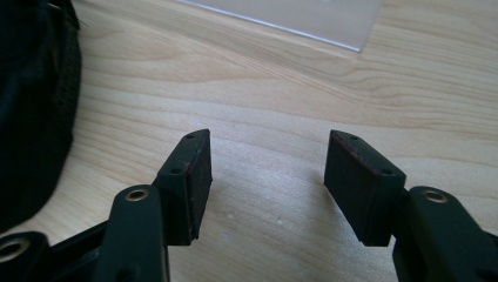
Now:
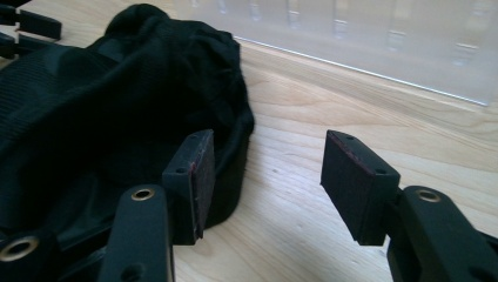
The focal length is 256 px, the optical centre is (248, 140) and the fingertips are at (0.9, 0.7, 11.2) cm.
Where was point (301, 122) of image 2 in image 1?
[154, 80]
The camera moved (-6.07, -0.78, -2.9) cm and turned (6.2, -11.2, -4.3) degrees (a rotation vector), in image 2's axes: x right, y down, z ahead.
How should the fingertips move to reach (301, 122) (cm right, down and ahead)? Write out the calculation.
Same point in image 1: (154, 80)
Lens distortion: small
Without the rotation = (154, 80) rotated by (-6.2, 11.2, 4.3) degrees = (212, 106)
Disparity in x = 212 - 301 = -89 px
Pixels from centre = 212 - 248 = -36 px
Depth = (focal length * move right - pixels from centre * move ahead) / disparity = (256 * (-6.07) - (-36) * (-2.9)) / (-89) = (-1553.92 - 104.4) / (-89) = -1658.32 / (-89) = 18.6 cm
Right of the camera = (x - centre x) * depth / focal length = (301 - 248) * 18.6 / 256 = 3.9 cm
Down from the camera = (y - centre y) * depth / focal length = (122 - 140) * 18.6 / 256 = -1.3 cm
Offset = (right, down, depth) - fingertips = (3.9, -1.3, 18.6) - (0.9, 0.7, 11.2) = (3.0, -2.0, 7.4) cm
Between the fingers? no
